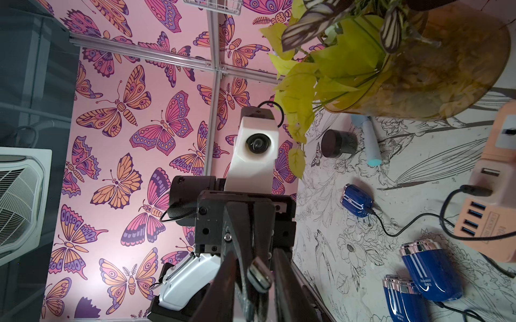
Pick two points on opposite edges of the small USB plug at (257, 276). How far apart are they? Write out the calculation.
True size ≈ 1.3 cm
Edges: (250, 283), (268, 269)
Size in pixels = √((268 − 250)² + (283 − 269)²) = 23 px
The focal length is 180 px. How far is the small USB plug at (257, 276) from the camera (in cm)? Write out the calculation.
Depth = focal length × true size ÷ size in pixels = 180 × 1.3 ÷ 23 = 10.2 cm
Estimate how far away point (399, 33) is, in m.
0.135
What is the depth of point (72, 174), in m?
0.720
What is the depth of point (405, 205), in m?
0.323
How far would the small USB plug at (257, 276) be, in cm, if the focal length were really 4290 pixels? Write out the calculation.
Depth = focal length × true size ÷ size in pixels = 4290 × 1.3 ÷ 23 = 242.5 cm
